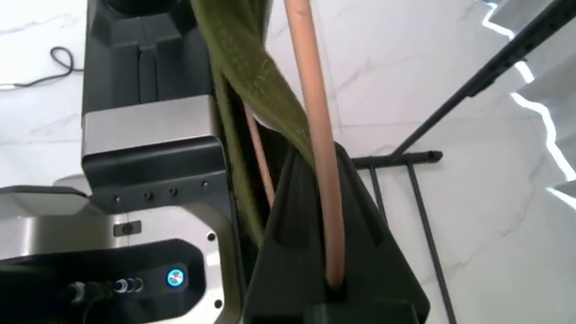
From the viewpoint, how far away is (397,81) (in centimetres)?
127.8

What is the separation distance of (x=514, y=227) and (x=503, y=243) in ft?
0.263

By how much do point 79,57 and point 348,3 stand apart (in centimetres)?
108.5

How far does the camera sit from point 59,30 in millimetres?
1162

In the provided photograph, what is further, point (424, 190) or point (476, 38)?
point (476, 38)

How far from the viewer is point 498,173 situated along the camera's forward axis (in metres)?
1.186

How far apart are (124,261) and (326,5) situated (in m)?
1.342

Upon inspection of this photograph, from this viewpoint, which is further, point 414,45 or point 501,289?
point 414,45

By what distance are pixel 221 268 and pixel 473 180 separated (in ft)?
3.703

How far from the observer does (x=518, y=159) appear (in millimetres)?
1213

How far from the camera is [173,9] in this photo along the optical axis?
37.6cm

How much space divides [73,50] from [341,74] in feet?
3.241

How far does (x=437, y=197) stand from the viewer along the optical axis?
1.130 m

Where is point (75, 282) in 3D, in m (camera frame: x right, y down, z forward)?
(-0.183, 0.104, 0.276)

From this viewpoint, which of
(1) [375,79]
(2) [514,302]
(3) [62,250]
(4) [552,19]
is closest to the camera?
(3) [62,250]

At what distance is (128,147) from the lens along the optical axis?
0.334 m

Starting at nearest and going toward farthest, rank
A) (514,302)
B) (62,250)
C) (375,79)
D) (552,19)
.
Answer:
(62,250)
(552,19)
(514,302)
(375,79)

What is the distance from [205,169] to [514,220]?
3.923 feet

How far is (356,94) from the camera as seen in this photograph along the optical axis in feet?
4.054

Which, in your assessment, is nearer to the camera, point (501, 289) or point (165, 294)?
point (165, 294)

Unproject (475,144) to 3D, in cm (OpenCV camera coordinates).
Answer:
(70.9, -6.6, 121.8)

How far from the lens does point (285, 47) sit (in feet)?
4.135

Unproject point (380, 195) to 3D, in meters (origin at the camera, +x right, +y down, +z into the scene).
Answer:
(0.317, 0.114, 1.112)
